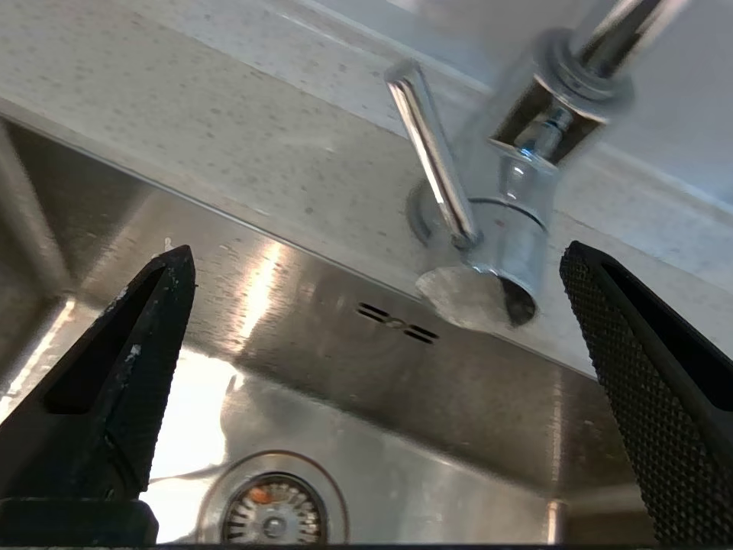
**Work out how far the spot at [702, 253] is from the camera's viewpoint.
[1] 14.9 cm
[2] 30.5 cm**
[2] 30.5 cm

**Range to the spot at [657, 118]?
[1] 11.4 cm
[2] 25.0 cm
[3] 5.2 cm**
[2] 25.0 cm

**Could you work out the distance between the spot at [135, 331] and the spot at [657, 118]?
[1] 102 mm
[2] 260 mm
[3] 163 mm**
[2] 260 mm

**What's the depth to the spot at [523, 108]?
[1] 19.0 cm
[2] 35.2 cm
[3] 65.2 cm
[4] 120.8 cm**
[1] 19.0 cm

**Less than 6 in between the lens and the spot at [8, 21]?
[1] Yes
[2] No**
[2] No

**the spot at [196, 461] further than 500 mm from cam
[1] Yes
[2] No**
[2] No

